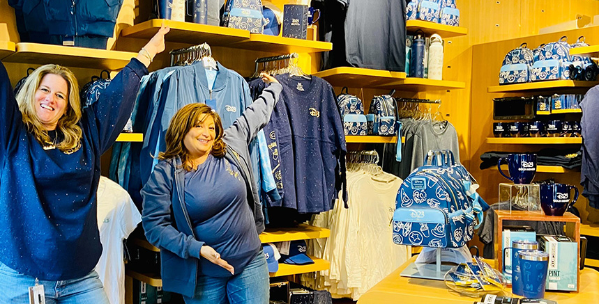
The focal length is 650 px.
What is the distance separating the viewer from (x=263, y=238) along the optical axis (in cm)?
385

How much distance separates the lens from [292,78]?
407 cm

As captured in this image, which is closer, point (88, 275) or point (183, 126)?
point (88, 275)

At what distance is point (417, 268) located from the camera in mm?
2342

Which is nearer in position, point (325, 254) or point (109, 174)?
point (109, 174)

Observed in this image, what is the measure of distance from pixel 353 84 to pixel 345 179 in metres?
1.02

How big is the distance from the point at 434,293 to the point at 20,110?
1.60 meters

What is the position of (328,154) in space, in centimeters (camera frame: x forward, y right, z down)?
(415, 18, 1)

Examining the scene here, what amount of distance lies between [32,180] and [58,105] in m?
0.29

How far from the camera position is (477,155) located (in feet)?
19.7

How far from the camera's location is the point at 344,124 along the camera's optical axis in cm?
460

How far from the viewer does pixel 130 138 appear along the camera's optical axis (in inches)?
132

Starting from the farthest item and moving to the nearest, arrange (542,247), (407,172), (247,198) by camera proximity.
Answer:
(407,172)
(247,198)
(542,247)

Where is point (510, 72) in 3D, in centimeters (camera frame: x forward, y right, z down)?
(549, 173, -66)

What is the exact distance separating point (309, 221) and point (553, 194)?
238 centimetres

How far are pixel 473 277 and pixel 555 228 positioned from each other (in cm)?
33

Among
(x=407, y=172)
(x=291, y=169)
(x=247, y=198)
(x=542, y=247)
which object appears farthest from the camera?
(x=407, y=172)

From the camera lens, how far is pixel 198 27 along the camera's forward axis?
3674 millimetres

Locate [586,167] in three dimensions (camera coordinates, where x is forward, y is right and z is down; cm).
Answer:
(492, 209, 11)

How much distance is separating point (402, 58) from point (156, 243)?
2.56 meters

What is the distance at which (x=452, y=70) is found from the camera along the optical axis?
5873 millimetres

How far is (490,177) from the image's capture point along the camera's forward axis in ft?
19.8

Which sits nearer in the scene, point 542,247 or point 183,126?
point 542,247
